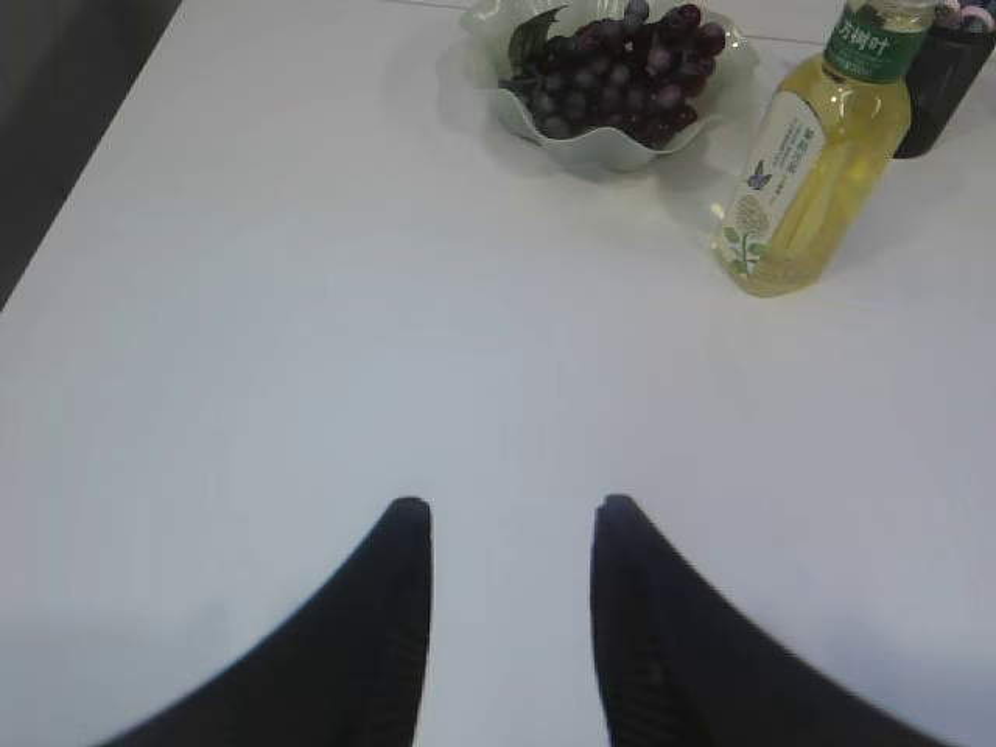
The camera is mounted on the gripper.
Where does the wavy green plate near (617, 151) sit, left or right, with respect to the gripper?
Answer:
right
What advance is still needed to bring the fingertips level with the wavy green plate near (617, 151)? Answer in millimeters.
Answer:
423 millimeters
